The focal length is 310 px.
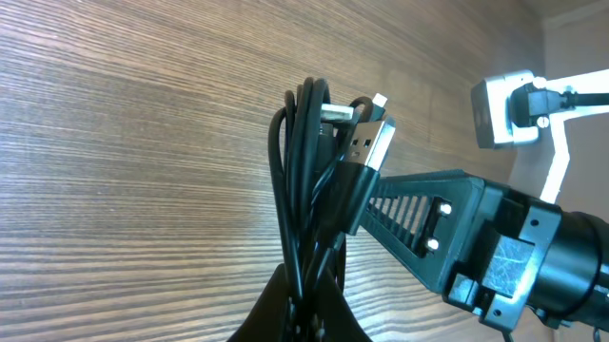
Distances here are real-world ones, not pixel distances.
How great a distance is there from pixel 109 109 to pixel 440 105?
439 millimetres

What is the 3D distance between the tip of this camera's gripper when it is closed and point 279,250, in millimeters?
217

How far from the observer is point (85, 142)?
0.724ft

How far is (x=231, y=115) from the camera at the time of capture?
0.286 metres

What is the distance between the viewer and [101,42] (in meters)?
0.230

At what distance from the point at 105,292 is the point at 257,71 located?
226mm

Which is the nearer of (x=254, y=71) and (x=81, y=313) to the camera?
(x=81, y=313)

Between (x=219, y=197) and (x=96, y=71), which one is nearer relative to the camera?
(x=96, y=71)

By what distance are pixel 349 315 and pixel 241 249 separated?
23.3 centimetres

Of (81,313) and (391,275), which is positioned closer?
(81,313)

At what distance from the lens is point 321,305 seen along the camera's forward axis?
6.7 cm

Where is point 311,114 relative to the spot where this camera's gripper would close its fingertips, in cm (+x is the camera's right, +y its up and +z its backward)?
(0.3, 5.2, -0.4)

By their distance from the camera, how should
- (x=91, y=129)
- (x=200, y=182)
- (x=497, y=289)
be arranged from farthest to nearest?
1. (x=200, y=182)
2. (x=91, y=129)
3. (x=497, y=289)

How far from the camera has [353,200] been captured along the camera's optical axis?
0.291 ft

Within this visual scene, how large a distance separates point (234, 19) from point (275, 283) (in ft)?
0.925

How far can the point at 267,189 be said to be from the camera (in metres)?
0.302

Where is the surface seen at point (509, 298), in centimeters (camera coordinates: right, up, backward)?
(9.5, -5.9, -14.2)

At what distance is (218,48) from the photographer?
0.282 metres

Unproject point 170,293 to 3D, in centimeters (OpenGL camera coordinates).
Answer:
(-10.8, -9.8, -24.7)

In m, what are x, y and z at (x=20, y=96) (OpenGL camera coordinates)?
(-0.189, 0.050, -0.202)

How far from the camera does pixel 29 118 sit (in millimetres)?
204

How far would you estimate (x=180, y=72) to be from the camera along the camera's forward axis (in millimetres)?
261

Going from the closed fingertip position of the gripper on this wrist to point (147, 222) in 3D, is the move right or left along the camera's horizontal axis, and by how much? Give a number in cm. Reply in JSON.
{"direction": "left", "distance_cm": 12.3}

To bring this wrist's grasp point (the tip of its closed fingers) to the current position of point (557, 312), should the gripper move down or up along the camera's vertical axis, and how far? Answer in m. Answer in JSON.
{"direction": "down", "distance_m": 0.041}

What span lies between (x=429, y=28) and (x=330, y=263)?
0.499m

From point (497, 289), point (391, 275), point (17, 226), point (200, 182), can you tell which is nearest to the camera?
point (497, 289)

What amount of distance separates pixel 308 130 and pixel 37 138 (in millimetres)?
212
